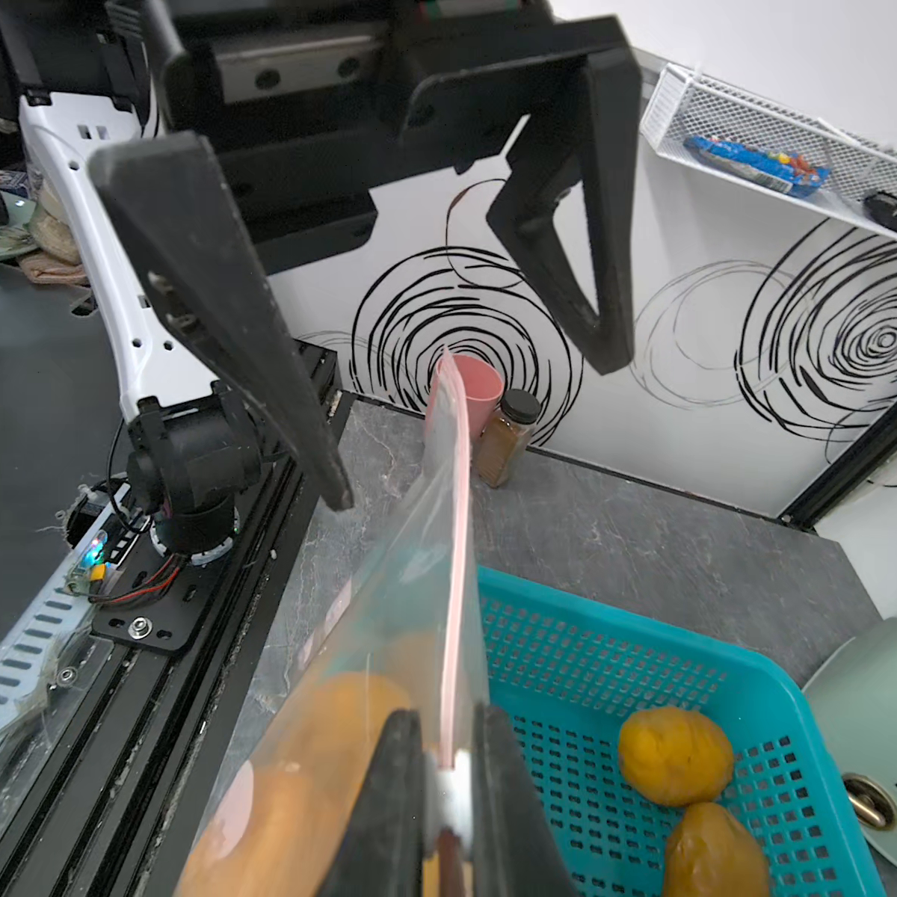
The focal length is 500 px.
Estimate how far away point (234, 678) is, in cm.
38.4
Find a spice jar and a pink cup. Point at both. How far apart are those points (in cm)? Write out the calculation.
Spice jar: pixel (504, 440), depth ~ 56.1 cm
Pink cup: pixel (484, 384), depth ~ 56.4 cm
Difference in the image plane ~ 6.3 cm
Depth difference = 56.4 - 56.1 = 0.3 cm
Straight-line distance = sqrt(difference in the image plane**2 + depth difference**2) = sqrt(6.3**2 + 0.3**2) = 6.3 cm
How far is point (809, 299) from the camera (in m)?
0.58
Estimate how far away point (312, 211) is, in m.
0.15
